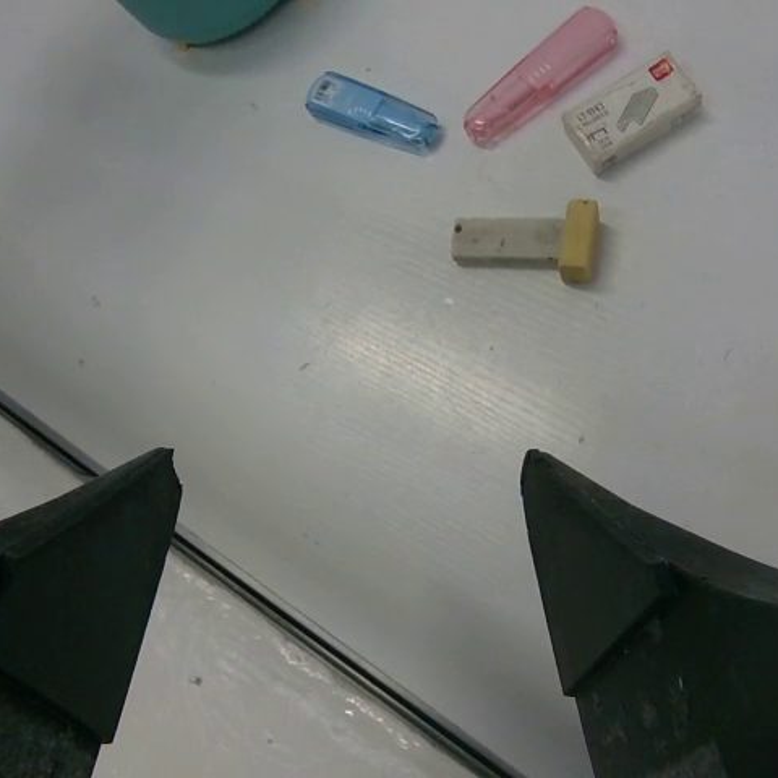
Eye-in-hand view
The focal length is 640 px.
> In the left-right direction, how far is the pink-capped cylinder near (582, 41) from the fingers, in m? Roughly is fine.
right by 0.11
> Going 0.5 meters along the direction the fingers point: short of the pink-capped cylinder still?
no
